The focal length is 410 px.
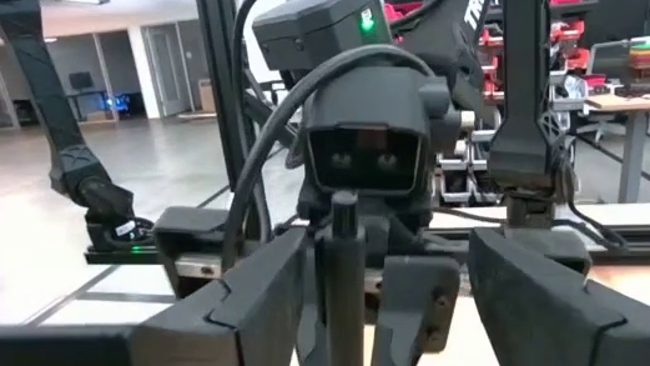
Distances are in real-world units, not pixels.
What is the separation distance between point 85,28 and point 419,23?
5.510 m

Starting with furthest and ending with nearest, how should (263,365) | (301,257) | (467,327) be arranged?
(467,327), (301,257), (263,365)

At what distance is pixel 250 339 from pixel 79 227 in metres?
3.538

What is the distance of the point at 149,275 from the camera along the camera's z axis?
2.328 m

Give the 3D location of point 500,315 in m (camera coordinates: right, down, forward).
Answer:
(0.038, 0.028, 0.084)

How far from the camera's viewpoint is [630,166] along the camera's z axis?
2.123m

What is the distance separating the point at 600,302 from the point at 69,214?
13.039 feet

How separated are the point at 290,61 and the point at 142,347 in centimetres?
18.5

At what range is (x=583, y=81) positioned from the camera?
1780mm

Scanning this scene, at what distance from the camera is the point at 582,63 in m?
1.801

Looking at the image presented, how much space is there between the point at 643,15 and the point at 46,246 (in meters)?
5.369

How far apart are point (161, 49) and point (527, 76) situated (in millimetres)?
5254

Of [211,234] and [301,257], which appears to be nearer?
[301,257]

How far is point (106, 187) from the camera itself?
0.583 meters

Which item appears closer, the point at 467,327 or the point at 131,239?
the point at 467,327

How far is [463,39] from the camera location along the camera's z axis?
0.277 m

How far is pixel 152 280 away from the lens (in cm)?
225.8

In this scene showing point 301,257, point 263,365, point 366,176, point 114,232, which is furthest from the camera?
point 114,232

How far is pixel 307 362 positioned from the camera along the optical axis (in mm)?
143

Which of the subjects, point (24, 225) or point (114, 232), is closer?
point (114, 232)

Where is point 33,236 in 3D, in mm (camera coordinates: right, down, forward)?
(-2123, 389, 3017)

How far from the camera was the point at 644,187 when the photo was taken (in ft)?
8.655

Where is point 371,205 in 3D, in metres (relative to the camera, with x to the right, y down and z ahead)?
(0.021, 0.010, 0.177)
